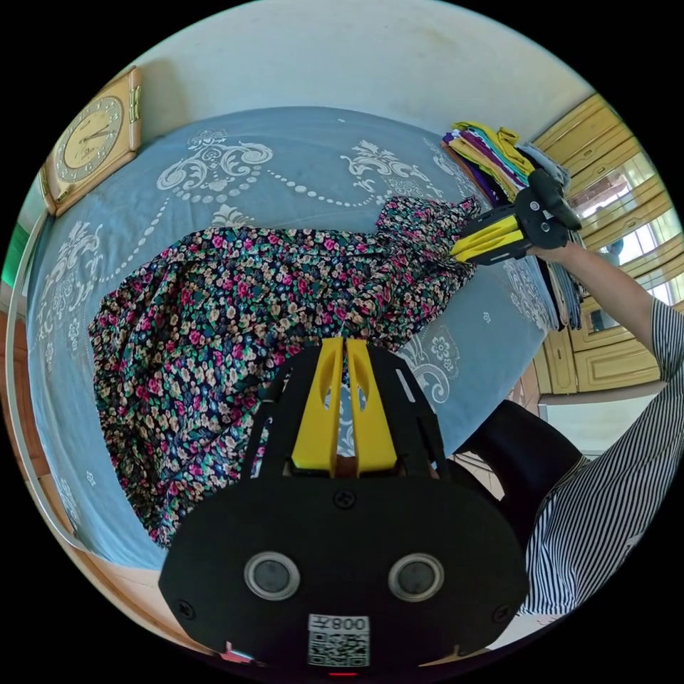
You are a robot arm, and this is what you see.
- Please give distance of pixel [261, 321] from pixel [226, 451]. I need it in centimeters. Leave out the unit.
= 15.3
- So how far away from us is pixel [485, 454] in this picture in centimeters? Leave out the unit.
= 33.7
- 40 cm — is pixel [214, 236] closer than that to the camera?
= Yes
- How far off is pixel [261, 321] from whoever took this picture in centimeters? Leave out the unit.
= 21.8
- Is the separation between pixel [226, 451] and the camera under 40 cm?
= Yes
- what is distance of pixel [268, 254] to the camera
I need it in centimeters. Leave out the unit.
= 22.5
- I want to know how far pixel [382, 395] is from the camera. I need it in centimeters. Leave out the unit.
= 8.5
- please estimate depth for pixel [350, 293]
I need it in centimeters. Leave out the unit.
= 25.7
